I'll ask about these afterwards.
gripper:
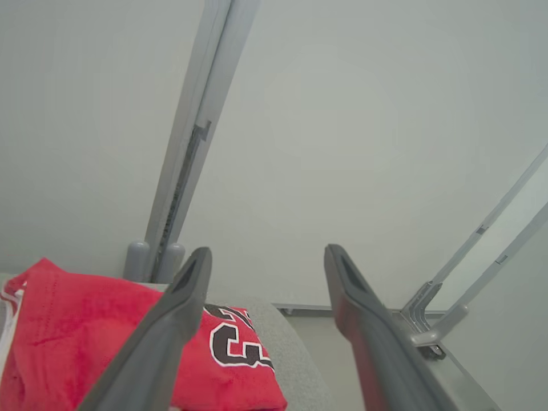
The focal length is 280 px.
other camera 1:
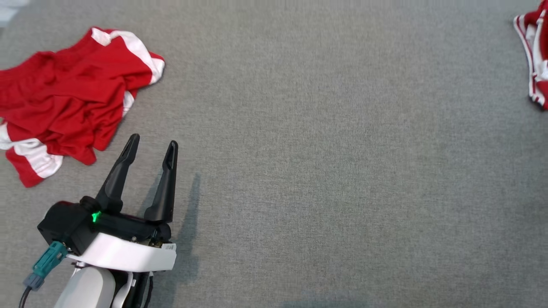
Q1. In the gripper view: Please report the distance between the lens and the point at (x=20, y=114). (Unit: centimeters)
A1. 40.0 centimetres

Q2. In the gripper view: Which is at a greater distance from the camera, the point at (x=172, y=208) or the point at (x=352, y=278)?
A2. The point at (x=172, y=208)

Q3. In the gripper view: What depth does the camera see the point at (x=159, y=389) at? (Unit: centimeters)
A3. 5.8 centimetres

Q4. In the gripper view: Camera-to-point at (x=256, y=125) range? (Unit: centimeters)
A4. 51.5 centimetres

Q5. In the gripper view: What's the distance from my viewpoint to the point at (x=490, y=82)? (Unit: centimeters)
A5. 60.7 centimetres

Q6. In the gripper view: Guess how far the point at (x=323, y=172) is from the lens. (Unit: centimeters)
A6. 60.8 centimetres

